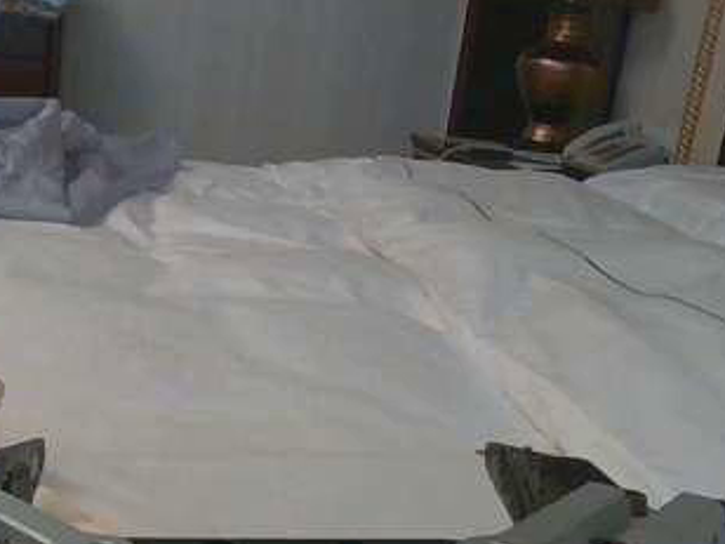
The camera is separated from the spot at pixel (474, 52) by 372 centimeters.
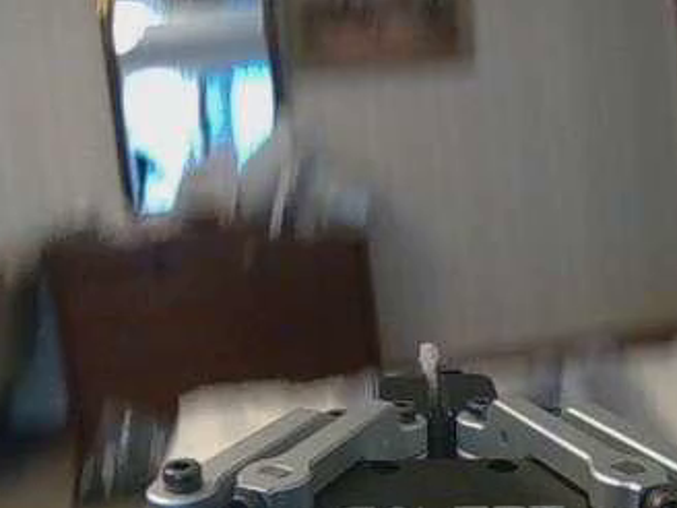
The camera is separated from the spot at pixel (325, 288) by 306 centimeters.
